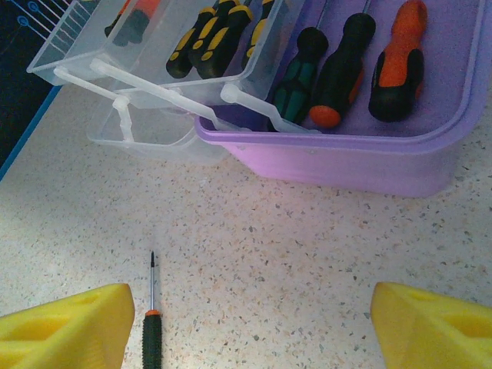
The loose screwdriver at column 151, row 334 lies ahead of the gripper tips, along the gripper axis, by 8cm.
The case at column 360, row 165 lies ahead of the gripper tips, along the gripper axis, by 8cm.
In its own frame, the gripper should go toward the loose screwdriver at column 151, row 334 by 7cm to the left and 12cm down.
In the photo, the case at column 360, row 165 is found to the right of the gripper.
